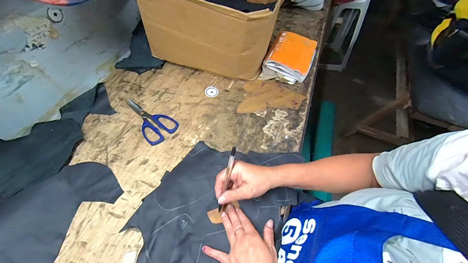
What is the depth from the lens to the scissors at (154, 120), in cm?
52.8
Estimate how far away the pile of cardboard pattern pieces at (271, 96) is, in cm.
59.6
